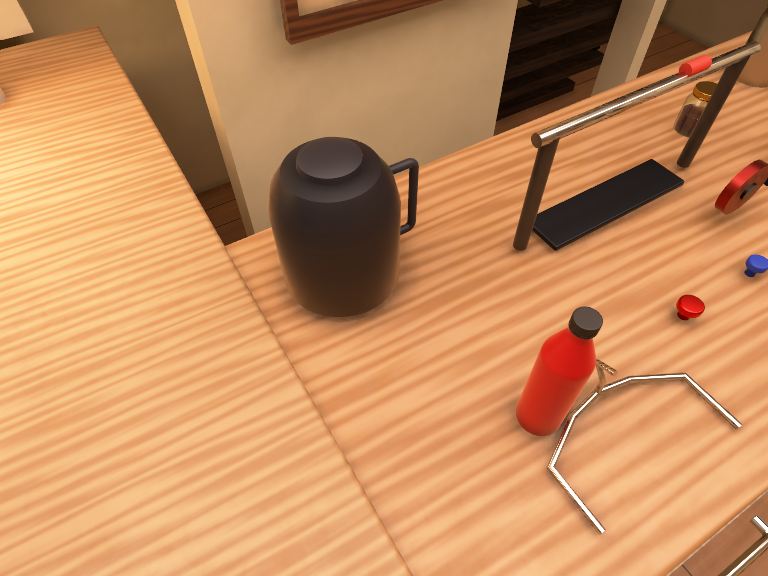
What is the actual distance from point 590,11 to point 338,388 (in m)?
1.957

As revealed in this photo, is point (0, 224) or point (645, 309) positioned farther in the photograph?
point (0, 224)

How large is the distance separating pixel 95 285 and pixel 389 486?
63.8cm

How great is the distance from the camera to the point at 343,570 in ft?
2.190

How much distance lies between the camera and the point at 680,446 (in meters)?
0.773

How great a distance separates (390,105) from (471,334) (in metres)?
0.987

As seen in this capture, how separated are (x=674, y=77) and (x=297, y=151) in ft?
2.102

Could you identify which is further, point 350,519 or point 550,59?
point 550,59

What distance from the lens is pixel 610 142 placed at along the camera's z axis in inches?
47.94

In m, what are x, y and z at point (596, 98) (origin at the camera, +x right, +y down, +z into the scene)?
(0.534, -0.476, 1.328)

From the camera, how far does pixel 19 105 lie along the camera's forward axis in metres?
1.314

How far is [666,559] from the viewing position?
681 millimetres

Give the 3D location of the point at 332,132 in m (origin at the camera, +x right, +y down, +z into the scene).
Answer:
(-0.155, -0.467, 1.587)

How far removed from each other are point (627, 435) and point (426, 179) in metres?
0.638

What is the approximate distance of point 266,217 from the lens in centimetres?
167.9

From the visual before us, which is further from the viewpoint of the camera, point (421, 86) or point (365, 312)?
point (421, 86)

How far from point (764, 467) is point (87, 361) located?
3.405 feet

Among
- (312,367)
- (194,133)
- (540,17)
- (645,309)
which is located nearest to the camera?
(312,367)

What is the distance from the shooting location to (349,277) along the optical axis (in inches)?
32.41

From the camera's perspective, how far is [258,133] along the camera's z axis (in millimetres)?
1454

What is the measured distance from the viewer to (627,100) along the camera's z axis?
0.849 m

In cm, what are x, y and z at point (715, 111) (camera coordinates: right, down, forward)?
(65.0, -34.6, 103.6)

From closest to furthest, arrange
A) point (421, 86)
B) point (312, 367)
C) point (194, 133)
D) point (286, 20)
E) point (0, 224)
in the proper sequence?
1. point (312, 367)
2. point (0, 224)
3. point (286, 20)
4. point (421, 86)
5. point (194, 133)
